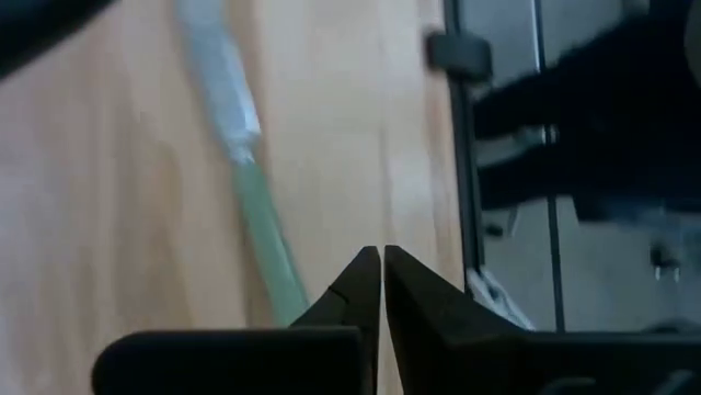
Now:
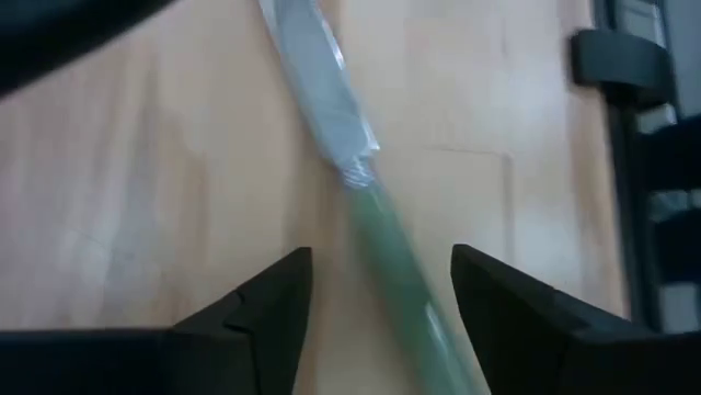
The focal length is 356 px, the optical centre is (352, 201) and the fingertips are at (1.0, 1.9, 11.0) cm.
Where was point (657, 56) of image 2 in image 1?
[483, 47]
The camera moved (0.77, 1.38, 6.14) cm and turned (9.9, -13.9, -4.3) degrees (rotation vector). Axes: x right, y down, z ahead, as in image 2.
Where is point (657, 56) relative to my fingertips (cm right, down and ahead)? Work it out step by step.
Same point in image 1: (483, 47)
Lens distortion: small
Without the rotation = (483, 47) rotated by (-9.9, 13.9, 4.3) degrees = (592, 115)
Disparity in x = 592 - 657 = -65 px
Pixels from centre = 592 - 352 = 240 px
Depth = (focal length * move right - pixels from centre * move ahead) / disparity = (356 * 0.77 - 240 * 6.14) / (-65) = (274.12 - 1473.6) / (-65) = -1199.48 / (-65) = 18.5 cm
Right of the camera ≈ 16.1 cm
Down from the camera ≈ -7.6 cm
Offset = (right, down, depth) - fingertips = (16.1, -7.6, 18.5) - (1.0, 1.9, 11.0) = (15.1, -9.5, 7.5) cm
Is that point where the fingertips would close? no
